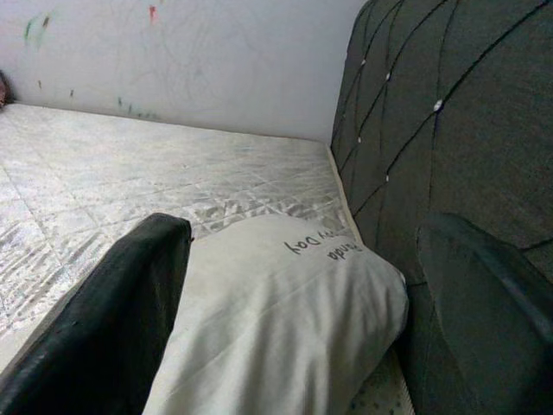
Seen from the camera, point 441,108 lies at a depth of 47.9 centimeters.
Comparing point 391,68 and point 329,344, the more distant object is point 391,68.
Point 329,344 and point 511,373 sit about 30.8 centimeters from each other.
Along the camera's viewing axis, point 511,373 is 6.7 centimeters out.
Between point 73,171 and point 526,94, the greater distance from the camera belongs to point 73,171.
